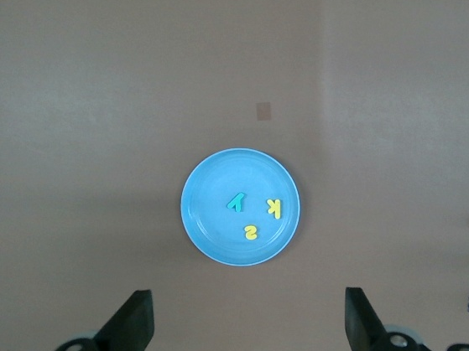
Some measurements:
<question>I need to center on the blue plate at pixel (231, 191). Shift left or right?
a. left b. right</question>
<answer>a</answer>
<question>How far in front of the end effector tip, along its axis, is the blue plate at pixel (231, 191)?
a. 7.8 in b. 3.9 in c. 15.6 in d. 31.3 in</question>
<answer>c</answer>
